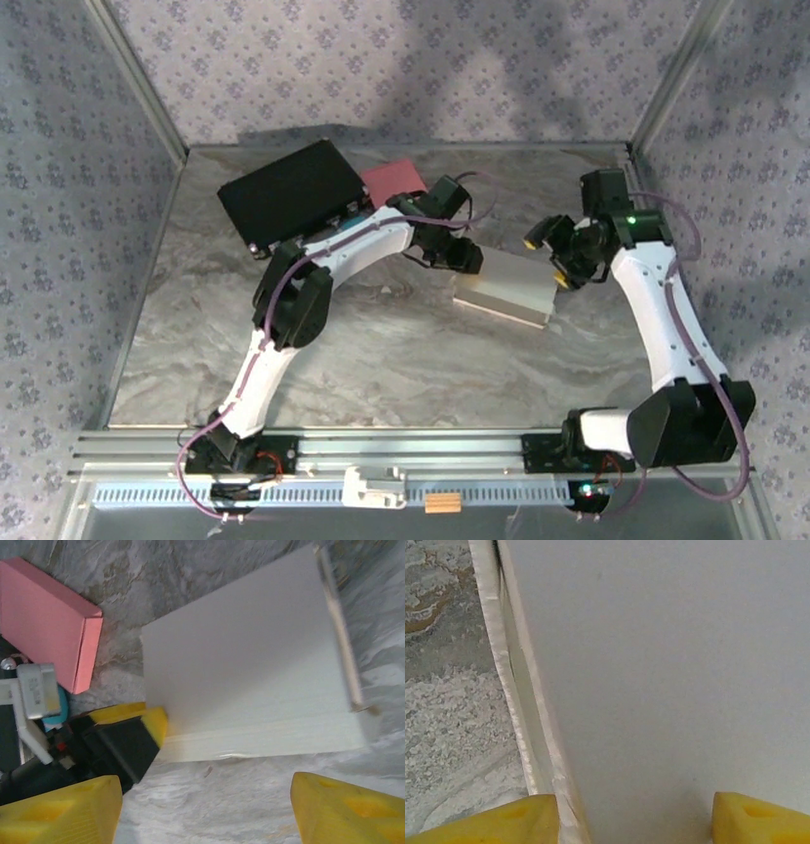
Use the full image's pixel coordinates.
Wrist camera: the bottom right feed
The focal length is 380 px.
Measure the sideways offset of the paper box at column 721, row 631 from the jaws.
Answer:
Right: 1.0 in
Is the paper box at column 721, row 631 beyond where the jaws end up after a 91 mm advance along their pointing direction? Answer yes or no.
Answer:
No
